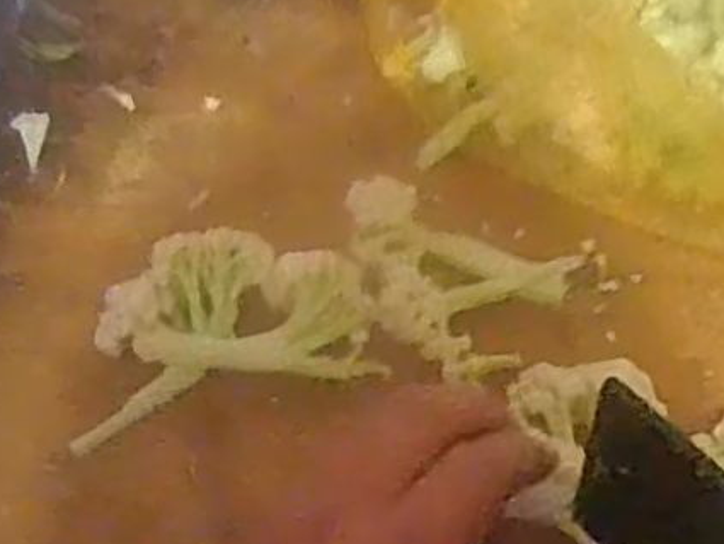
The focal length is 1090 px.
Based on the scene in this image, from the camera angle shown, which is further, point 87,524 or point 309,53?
point 309,53

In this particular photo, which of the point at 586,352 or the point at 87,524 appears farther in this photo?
the point at 586,352

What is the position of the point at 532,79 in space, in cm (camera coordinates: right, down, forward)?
(7.3, -8.5, 50.8)

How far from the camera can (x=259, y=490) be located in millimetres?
406

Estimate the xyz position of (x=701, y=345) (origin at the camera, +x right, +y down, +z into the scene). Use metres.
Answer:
(0.136, 0.031, 0.469)

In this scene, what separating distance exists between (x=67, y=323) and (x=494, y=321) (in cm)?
18.1

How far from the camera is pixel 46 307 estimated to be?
0.46m

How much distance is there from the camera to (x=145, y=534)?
399 millimetres

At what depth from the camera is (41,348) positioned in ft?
1.46

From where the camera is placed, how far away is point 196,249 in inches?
17.19

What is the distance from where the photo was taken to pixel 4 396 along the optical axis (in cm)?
43.2

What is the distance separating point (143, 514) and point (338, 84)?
0.799 ft

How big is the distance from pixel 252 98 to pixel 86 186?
96 millimetres

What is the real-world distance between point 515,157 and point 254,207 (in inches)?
4.71

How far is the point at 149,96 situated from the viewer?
53.8cm

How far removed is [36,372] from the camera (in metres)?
0.44

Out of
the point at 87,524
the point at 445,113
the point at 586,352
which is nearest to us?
the point at 87,524

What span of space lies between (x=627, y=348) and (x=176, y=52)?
0.879 feet

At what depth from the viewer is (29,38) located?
55.6cm

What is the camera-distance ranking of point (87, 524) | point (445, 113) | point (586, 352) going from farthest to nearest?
point (445, 113) > point (586, 352) > point (87, 524)

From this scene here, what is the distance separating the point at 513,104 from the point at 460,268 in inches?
3.31

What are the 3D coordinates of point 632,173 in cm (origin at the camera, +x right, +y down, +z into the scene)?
(11.4, -4.2, 49.5)

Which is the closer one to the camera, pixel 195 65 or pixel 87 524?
pixel 87 524
